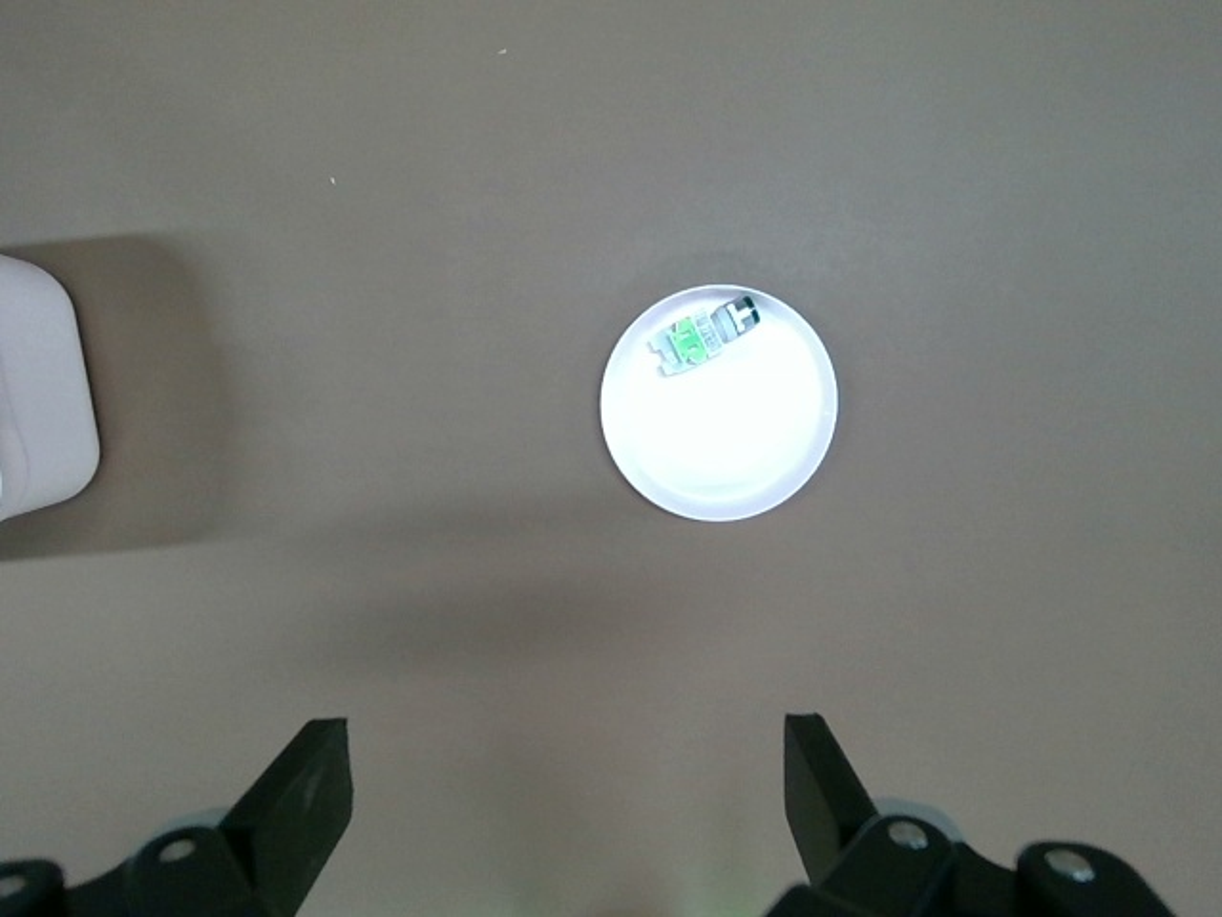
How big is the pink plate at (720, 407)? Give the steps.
Physical span ≈ 18.5 cm
Edge pixels: (600, 403), (837, 403)
Apparent span = 837 - 600 = 237 px
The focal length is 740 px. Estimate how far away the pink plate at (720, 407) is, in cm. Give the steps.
Depth = focal length * physical span / apparent span = 740 * 18.5 / 237 = 57.8 cm
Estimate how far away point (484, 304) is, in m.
0.59
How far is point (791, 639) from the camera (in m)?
0.62
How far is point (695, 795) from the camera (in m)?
0.64
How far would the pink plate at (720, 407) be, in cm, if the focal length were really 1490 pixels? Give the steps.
Depth = focal length * physical span / apparent span = 1490 * 18.5 / 237 = 116.3 cm
